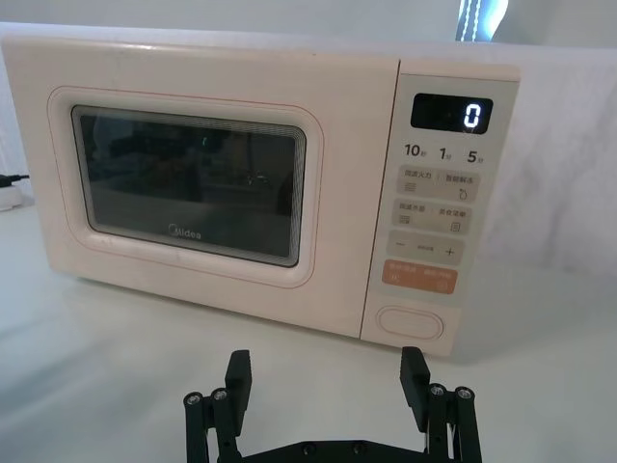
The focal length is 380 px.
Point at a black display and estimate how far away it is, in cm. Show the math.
Pixel: (448, 113)
Endpoints: (412, 110), (490, 116)
Apparent span = √((490 − 412)² + (116 − 110)²) = 78 px
Real span ≈ 5.3 cm
Distance = focal length × real span ÷ apparent span = 380 × 5.3 ÷ 78 = 25.8 cm
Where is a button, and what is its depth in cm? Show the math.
Pixel: (406, 322)
Endpoints: (376, 316), (442, 329)
Apparent span = √((442 − 376)² + (329 − 316)²) = 67 px
Real span ≈ 5.7 cm
Distance = focal length × real span ÷ apparent span = 380 × 5.7 ÷ 67 = 32.3 cm
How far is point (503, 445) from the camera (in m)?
0.27
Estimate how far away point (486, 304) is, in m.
0.45
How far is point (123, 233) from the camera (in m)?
0.38
